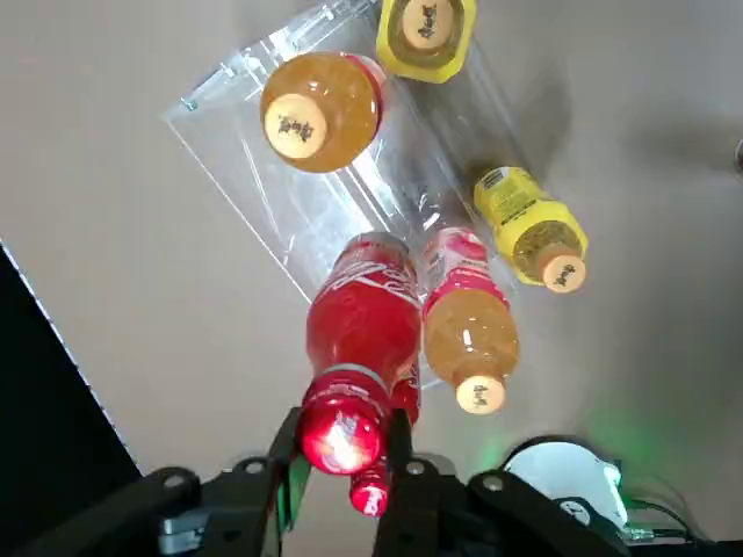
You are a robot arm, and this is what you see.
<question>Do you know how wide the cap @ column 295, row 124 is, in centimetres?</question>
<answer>2.9 centimetres</answer>
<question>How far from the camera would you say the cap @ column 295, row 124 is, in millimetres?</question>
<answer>203 millimetres</answer>
